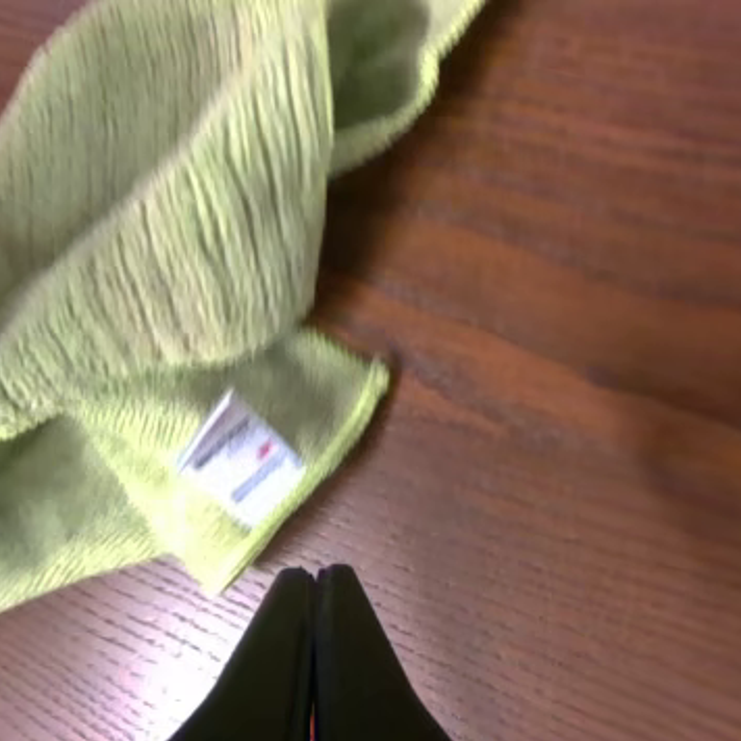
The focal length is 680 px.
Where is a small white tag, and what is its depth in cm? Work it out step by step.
Position in the image: (238, 458)
Opposite edges: (203, 428), (276, 502)
Size in pixels = sqrt((276 - 203)^2 + (502 - 428)^2) = 104 px
Physical size: about 2.8 cm
Depth = focal length * physical size / size in pixels = 680 * 2.8 / 104 = 18.3 cm
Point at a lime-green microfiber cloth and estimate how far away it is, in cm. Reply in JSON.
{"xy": [125, 290], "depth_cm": 17.2}
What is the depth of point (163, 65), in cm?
20.3
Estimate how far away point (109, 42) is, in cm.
20.7
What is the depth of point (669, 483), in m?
0.162
